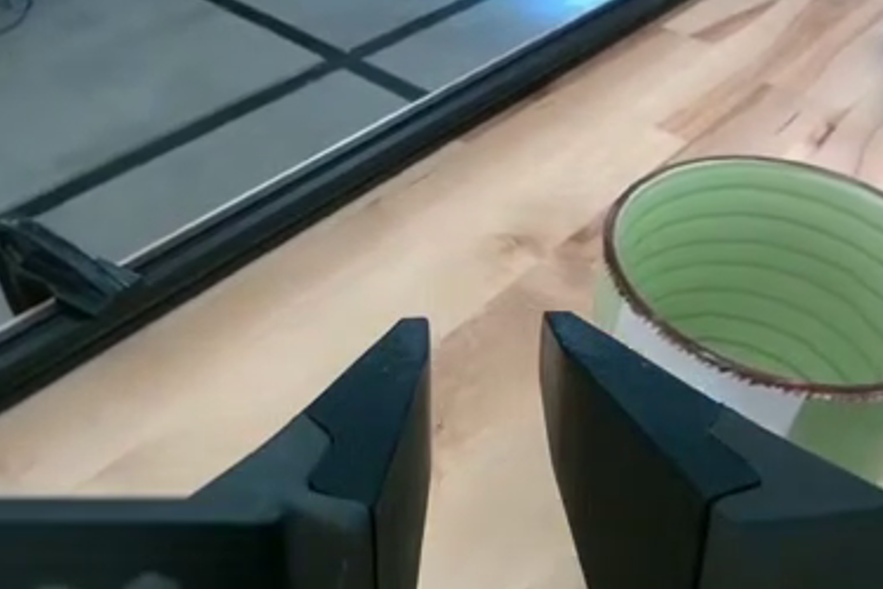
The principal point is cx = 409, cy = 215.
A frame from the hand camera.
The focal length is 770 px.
Give the green mug's location relative to the fingertip point as (x, y, z) in centimetres; axes follow the camera with x right, y down, z forward. Answer: (10.3, 0.3, 11.9)
